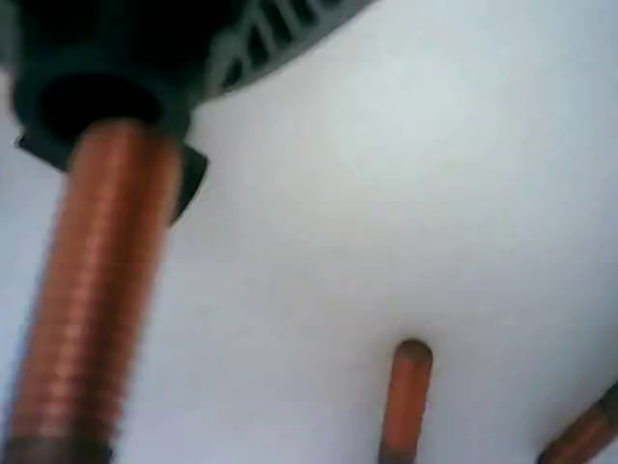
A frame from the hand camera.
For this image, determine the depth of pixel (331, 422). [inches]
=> Roughly 7.2 in
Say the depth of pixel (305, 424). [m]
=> Roughly 0.182 m
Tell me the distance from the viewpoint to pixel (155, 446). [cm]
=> Roughly 18.1 cm
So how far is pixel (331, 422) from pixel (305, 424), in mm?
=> Roughly 11 mm
